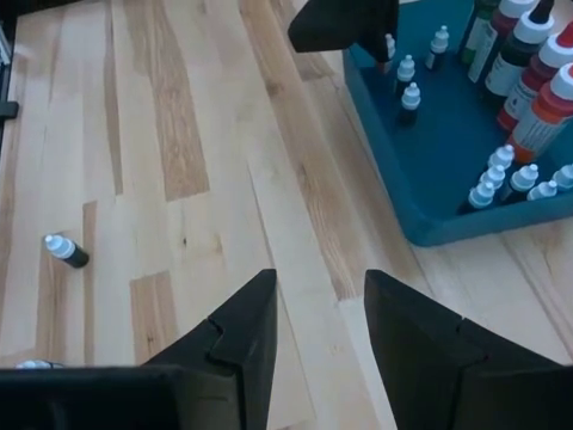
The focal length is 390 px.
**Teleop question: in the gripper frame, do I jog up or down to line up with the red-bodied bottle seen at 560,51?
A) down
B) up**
B

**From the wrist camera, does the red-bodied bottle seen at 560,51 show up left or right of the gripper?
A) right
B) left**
A

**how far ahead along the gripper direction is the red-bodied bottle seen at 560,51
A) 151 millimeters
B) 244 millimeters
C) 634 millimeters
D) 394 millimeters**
B

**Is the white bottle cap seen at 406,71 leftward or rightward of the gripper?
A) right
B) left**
A

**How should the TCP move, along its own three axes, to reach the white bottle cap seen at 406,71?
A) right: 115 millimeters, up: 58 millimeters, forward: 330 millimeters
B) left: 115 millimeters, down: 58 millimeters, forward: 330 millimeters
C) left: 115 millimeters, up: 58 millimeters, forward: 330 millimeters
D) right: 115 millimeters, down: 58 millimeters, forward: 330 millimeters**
A

